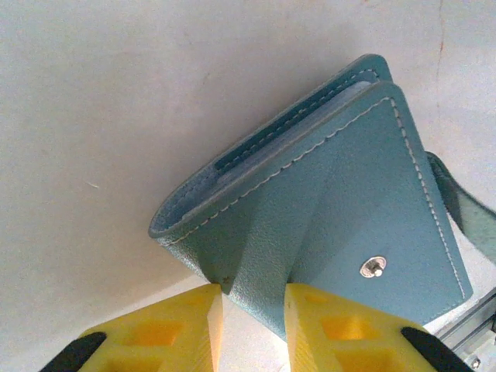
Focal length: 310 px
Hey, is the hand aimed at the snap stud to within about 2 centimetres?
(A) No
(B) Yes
A
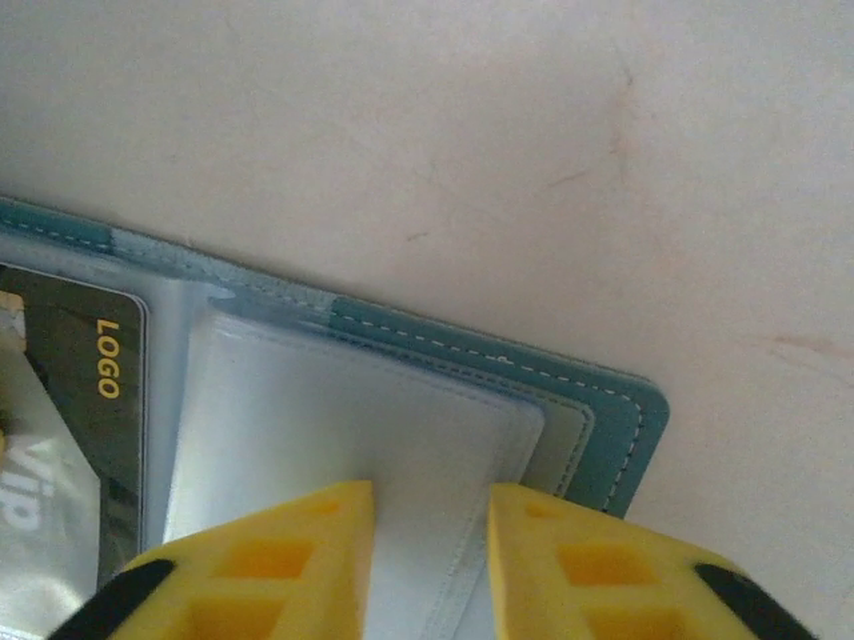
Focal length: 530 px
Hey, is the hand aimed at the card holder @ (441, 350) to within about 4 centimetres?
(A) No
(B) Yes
B
